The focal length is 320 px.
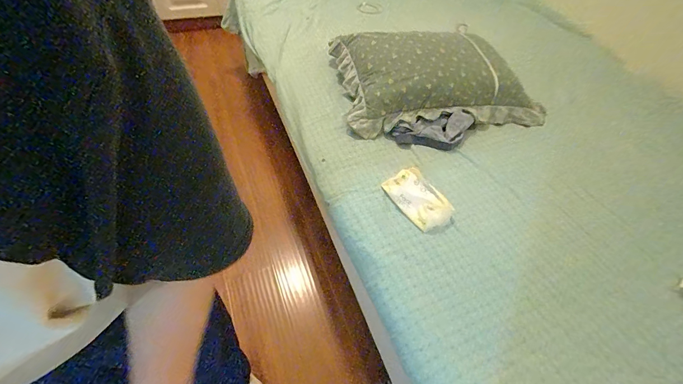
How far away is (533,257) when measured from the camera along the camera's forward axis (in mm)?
798

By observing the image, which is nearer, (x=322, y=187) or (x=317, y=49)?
(x=322, y=187)

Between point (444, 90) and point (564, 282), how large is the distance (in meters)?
0.630

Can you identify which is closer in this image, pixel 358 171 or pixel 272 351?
pixel 358 171

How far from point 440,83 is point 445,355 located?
30.51 inches

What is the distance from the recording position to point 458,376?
59.4 cm

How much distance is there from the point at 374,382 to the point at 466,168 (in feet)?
2.350

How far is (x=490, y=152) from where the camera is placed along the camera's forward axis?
3.338ft

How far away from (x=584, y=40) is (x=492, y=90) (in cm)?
69.0

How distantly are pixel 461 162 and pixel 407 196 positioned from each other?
26.4 cm

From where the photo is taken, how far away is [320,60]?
1.290 m

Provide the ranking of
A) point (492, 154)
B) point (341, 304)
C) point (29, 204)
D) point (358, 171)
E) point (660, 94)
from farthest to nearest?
point (660, 94) > point (341, 304) > point (492, 154) > point (358, 171) > point (29, 204)

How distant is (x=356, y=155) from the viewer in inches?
37.56

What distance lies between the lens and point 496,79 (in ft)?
3.602

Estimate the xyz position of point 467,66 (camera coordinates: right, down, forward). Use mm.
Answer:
(413, -411, 1061)

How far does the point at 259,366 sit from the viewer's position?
3.468ft

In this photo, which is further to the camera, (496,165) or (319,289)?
(319,289)

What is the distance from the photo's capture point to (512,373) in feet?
2.012

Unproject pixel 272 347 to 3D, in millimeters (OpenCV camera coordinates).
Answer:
(-233, 527, 1100)

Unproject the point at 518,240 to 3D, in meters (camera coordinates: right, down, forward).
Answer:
(0.453, 0.124, 0.829)

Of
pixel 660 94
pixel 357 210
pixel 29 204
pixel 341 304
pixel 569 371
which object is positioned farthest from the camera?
pixel 660 94

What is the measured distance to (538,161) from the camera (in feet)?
3.339

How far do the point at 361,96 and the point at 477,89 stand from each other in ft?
1.273
